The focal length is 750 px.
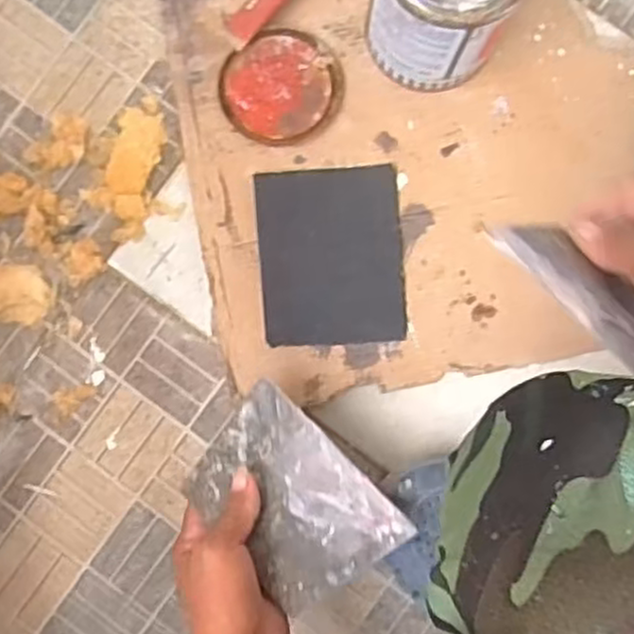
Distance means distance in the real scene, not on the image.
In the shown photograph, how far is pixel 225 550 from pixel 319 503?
0.255 ft

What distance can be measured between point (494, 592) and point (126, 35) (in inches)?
21.93

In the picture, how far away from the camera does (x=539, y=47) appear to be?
60.3 centimetres

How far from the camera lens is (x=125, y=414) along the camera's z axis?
601 mm

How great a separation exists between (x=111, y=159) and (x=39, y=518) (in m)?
0.294

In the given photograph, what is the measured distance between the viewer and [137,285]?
60.3 cm

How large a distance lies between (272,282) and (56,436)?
0.214 meters

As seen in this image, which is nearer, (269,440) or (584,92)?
(269,440)

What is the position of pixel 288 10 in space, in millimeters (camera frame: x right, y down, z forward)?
(-23, -249, 605)

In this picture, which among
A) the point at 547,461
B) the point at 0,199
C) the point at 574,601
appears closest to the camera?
the point at 574,601

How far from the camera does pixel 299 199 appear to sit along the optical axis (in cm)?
58.5

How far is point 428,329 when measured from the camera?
595mm

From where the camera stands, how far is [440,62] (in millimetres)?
543

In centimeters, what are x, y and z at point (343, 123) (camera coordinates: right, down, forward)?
(2.1, -15.6, 60.1)

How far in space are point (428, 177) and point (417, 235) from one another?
4.8 centimetres

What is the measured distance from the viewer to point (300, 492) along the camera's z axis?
1.689 ft

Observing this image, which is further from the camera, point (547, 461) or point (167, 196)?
point (167, 196)

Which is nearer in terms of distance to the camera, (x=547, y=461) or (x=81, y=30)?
(x=547, y=461)

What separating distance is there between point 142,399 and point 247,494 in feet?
0.492

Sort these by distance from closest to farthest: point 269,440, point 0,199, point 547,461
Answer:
point 547,461 → point 269,440 → point 0,199

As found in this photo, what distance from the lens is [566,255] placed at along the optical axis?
1.345 ft

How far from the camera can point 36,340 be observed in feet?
1.977

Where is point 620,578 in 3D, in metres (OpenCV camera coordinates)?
(0.068, 0.059, 0.171)
